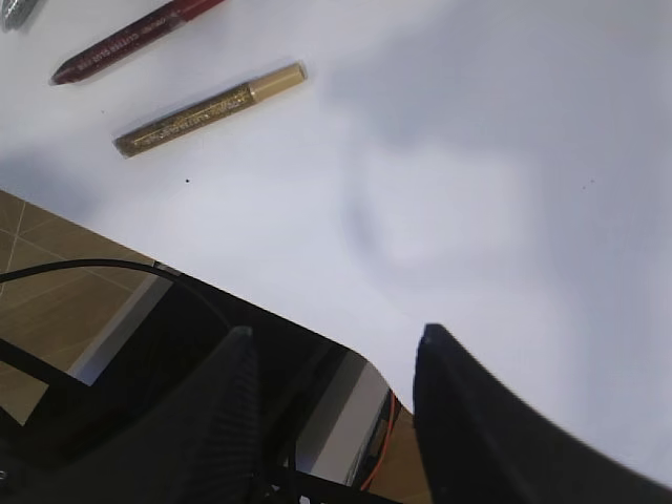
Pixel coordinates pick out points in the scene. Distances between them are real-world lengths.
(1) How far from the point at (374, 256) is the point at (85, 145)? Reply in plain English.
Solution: The distance is about 20.7 centimeters.
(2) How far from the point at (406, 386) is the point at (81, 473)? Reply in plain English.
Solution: The distance is about 28.1 centimeters.
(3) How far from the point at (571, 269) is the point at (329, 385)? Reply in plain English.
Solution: The distance is about 47.8 centimeters.
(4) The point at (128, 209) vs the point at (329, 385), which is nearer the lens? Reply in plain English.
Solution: The point at (128, 209) is nearer.
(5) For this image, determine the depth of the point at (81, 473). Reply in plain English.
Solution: 6.7 centimeters, roughly.
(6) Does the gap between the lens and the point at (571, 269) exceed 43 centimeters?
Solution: No.
